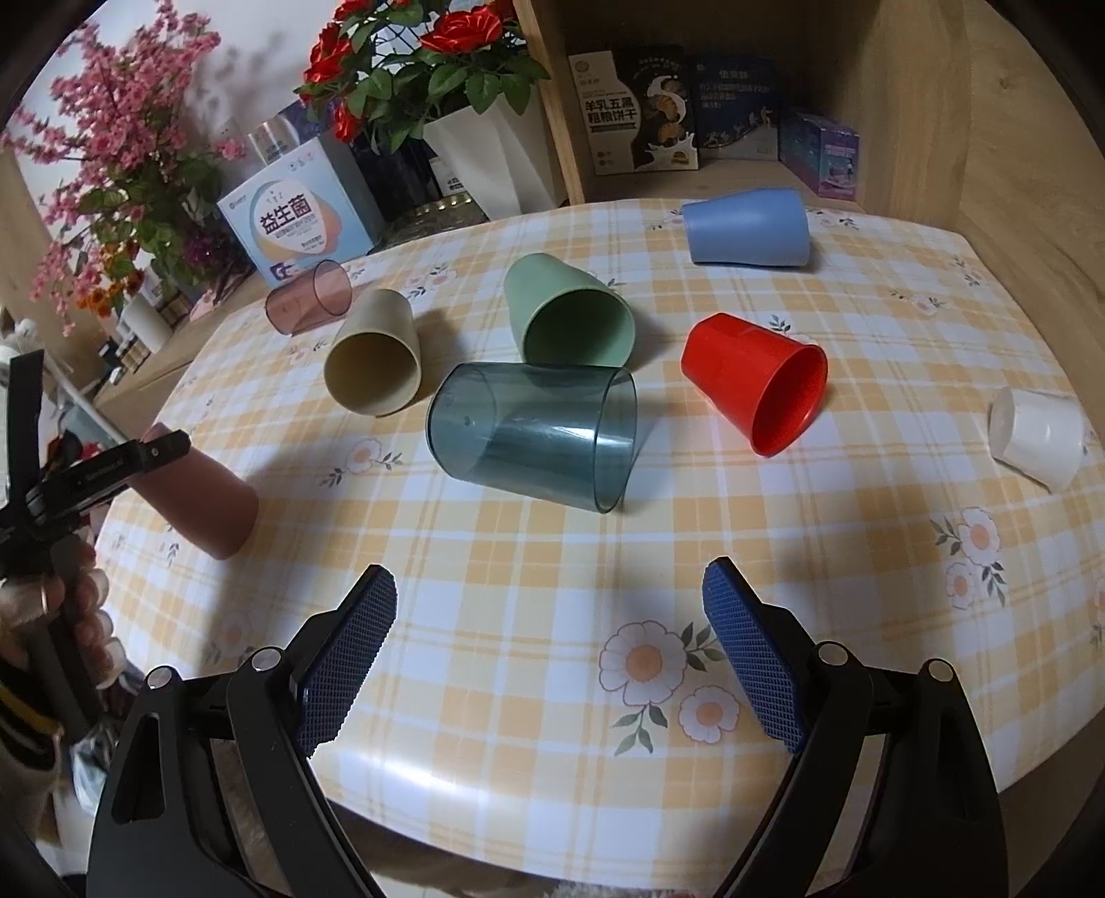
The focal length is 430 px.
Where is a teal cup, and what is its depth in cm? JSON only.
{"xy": [543, 432], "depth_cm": 18.7}
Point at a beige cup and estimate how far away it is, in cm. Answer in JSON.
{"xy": [373, 362], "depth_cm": 31.3}
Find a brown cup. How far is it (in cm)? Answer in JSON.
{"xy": [197, 494], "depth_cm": 22.9}
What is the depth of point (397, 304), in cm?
31.0
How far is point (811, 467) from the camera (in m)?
0.202
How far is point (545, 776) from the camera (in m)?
0.148
